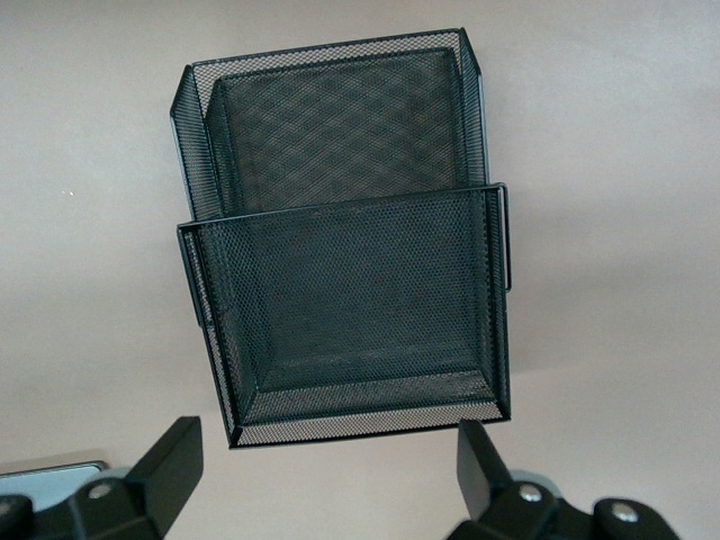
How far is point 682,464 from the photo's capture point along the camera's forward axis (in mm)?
548

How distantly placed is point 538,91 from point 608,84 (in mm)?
72

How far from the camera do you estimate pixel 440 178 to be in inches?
18.49

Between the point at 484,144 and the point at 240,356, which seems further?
the point at 240,356

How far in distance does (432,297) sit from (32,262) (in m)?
0.46

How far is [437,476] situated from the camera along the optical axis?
557 mm

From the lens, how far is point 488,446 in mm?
128

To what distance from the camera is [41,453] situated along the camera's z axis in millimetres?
559

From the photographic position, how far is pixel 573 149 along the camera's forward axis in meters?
0.46

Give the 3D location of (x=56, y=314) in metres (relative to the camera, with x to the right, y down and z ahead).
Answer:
(-0.364, 0.051, 0.512)

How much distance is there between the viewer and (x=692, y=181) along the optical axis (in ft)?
1.53

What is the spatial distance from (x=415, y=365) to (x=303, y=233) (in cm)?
19.5

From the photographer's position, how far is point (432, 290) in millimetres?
493

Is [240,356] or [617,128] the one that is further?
[617,128]

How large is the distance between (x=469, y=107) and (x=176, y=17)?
1.021 feet

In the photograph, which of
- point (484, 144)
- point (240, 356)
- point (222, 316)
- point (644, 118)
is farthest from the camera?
point (644, 118)

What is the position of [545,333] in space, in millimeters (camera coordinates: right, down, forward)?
(214, 73, 510)

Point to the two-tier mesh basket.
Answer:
[349, 224]
